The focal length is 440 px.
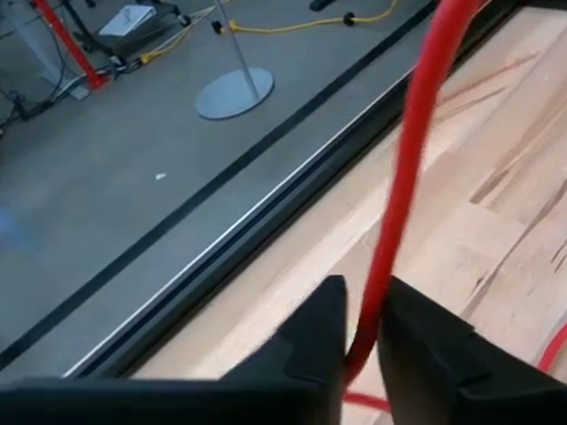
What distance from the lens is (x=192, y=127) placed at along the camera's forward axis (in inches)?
80.04

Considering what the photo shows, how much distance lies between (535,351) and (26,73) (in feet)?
11.586

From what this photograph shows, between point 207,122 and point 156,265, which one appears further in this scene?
point 207,122

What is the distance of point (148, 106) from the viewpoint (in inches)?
91.25

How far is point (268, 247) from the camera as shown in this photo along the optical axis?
1.085 ft

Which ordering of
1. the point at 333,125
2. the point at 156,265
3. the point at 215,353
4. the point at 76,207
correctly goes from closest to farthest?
1. the point at 215,353
2. the point at 156,265
3. the point at 333,125
4. the point at 76,207

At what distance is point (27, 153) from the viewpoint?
2382 millimetres

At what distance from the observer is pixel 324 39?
221.6 cm

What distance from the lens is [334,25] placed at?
2.295 metres

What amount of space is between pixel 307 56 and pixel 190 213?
3.406 feet

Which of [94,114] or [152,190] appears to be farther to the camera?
[94,114]

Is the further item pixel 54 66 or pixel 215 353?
pixel 54 66

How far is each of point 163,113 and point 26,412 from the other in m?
2.305

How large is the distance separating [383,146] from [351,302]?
0.491 ft

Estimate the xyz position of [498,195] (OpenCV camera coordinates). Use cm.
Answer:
(15.1, -1.2, 29.8)

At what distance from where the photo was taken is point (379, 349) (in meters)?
0.089

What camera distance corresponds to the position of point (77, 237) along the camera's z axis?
5.741 ft

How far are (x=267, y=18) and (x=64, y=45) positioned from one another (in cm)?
132.6

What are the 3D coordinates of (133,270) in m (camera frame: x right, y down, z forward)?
(-0.510, 0.197, 1.523)

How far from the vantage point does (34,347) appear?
56.31 inches

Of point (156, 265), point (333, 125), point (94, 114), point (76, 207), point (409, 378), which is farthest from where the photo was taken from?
point (94, 114)

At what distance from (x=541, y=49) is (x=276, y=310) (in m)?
0.339

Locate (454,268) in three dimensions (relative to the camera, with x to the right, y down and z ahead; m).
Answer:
(0.109, 0.036, 0.272)
